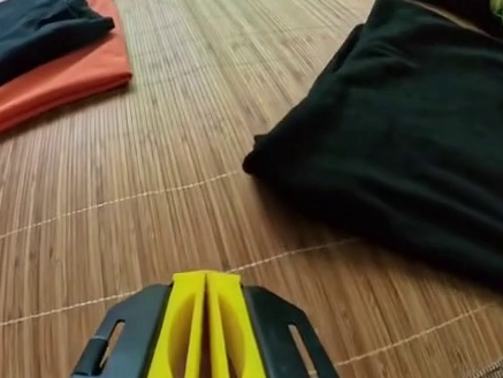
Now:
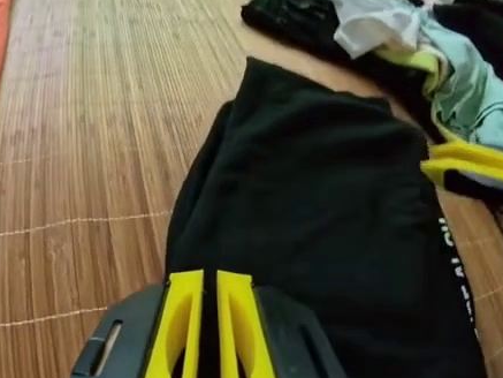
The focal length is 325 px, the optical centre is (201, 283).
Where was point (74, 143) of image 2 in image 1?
[209, 63]
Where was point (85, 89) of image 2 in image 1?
[204, 30]
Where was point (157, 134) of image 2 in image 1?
[279, 51]
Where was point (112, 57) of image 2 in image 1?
[217, 9]
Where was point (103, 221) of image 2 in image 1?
[254, 108]
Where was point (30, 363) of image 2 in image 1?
[209, 214]
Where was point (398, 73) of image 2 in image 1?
out of view
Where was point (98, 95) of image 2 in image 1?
[217, 32]
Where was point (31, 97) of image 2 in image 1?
[158, 41]
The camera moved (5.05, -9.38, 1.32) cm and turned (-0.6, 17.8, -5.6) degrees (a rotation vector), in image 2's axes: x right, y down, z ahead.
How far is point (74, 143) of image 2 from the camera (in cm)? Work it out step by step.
Same point in image 1: (209, 63)
Lens distortion: too large to triangulate
Estimated depth: about 23.7 cm
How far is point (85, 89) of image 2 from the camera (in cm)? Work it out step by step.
Same point in image 1: (204, 30)
Lens distortion: too large to triangulate
Estimated depth: about 26.2 cm
